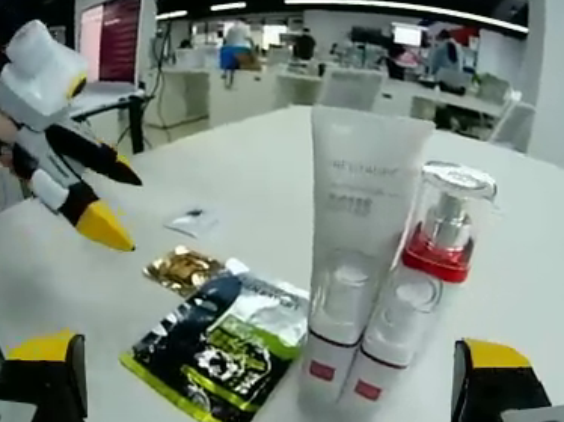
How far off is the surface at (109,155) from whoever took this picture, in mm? around 276 mm
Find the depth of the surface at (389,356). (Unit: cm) around 13.8 cm
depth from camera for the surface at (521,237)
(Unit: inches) around 15.4 in
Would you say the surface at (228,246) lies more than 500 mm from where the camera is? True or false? false
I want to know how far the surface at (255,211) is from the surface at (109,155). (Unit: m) around 0.218 m
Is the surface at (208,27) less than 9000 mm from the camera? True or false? true
